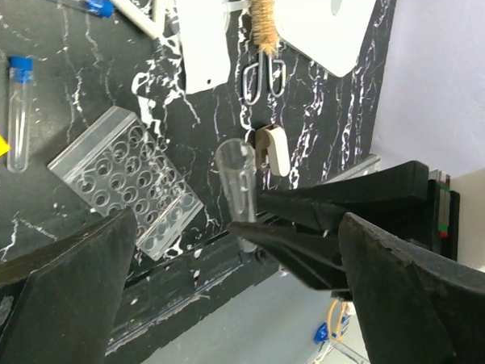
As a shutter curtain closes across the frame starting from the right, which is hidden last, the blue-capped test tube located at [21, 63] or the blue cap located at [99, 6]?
the blue-capped test tube

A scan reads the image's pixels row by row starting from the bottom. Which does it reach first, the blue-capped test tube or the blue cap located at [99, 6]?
the blue-capped test tube

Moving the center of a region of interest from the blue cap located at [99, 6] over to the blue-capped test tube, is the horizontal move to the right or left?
left

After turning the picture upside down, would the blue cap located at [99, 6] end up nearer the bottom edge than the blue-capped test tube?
yes

